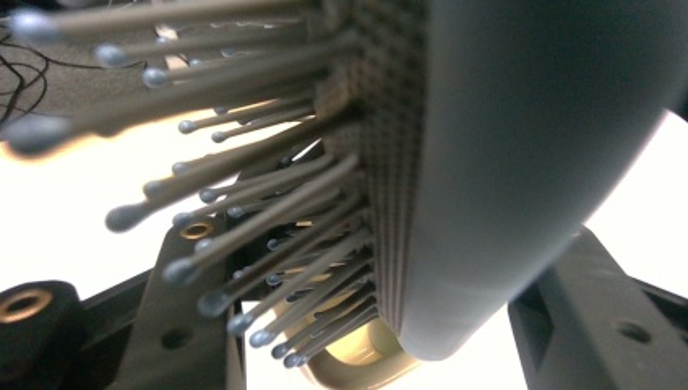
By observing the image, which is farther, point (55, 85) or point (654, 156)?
point (55, 85)

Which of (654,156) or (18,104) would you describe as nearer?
(654,156)

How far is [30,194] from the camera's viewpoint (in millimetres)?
241

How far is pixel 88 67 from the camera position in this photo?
1202 mm

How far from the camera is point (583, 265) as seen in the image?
67mm

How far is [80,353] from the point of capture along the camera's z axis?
0.060 meters

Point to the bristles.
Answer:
(242, 220)

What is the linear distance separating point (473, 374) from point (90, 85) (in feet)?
4.591

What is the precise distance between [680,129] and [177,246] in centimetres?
48.5

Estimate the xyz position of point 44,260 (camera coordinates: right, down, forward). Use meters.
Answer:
(-0.173, 0.038, 0.202)

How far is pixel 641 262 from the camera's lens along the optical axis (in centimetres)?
25.9

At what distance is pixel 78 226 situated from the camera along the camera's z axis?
8.50 inches

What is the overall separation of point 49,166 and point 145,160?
6.4 centimetres

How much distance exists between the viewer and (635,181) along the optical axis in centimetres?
30.6

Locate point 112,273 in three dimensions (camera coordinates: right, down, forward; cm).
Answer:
(-13.4, 4.6, 20.3)

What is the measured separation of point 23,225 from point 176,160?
0.102 m

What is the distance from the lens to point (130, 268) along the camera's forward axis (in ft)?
0.675

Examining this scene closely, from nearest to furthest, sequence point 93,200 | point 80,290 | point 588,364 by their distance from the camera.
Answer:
point 588,364 < point 80,290 < point 93,200
